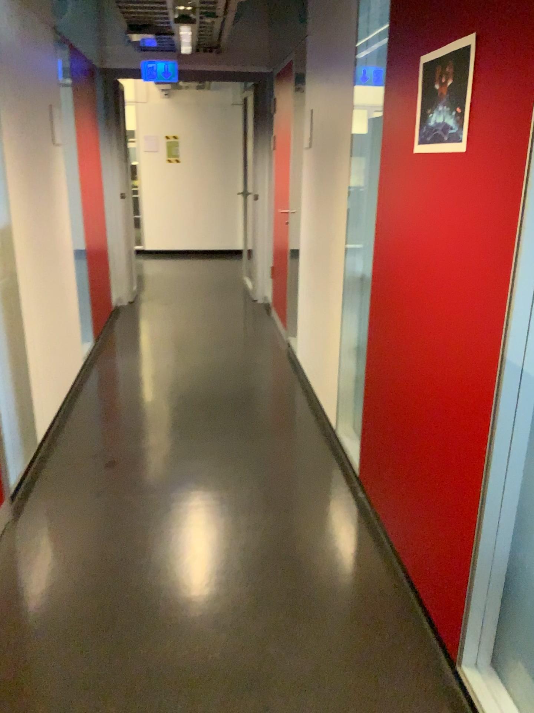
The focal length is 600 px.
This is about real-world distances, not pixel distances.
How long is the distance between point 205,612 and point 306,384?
2134 millimetres

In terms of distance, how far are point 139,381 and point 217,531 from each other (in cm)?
180

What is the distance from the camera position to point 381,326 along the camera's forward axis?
2.39 metres

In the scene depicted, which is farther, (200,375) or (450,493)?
(200,375)

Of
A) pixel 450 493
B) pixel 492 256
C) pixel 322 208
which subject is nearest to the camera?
pixel 492 256

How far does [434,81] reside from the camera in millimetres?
1728

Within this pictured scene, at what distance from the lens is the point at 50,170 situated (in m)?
3.21

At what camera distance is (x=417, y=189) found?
1912 mm

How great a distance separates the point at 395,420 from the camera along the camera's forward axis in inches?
87.2

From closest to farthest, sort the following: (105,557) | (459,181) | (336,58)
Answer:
(459,181) < (105,557) < (336,58)

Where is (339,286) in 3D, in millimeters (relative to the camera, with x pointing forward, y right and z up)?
(3244, 400, 336)

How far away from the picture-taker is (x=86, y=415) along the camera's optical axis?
3465 mm

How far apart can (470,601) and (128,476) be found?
169 cm

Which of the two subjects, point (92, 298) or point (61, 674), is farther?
point (92, 298)

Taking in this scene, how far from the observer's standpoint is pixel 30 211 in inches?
111

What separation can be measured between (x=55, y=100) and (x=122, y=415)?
1.83 meters

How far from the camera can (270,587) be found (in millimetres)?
2098

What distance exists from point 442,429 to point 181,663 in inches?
41.1

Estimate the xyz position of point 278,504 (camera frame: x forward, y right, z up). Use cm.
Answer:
(260, 5, -68)

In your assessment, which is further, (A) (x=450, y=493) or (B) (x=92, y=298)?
(B) (x=92, y=298)

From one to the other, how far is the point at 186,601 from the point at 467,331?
1289 millimetres

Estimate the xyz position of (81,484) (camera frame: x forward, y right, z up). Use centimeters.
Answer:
(272, -85, -62)

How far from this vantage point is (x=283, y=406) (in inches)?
142
